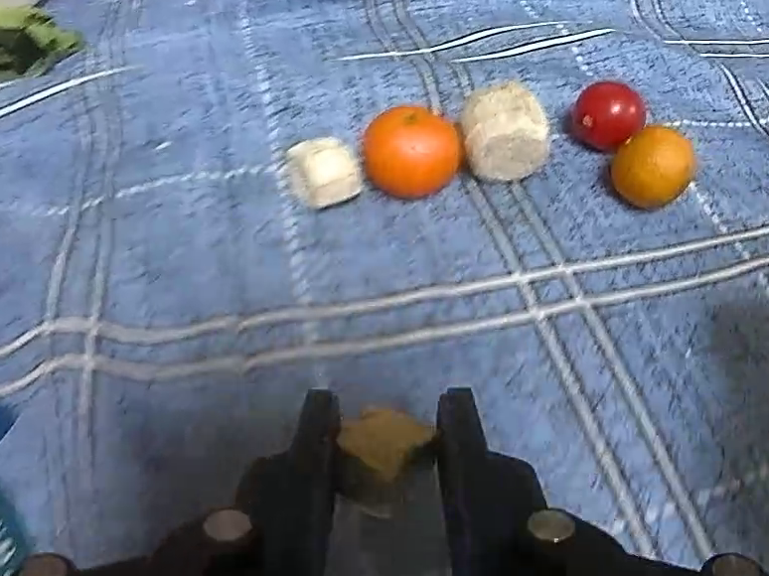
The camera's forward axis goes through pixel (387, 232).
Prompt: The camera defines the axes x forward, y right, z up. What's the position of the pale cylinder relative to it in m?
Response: (0.209, 0.042, 0.041)

